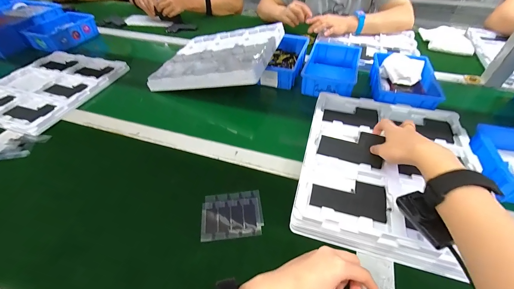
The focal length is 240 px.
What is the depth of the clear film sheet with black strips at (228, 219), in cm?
39.0
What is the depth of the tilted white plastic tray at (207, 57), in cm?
65.5
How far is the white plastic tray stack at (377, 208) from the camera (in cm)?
41.9
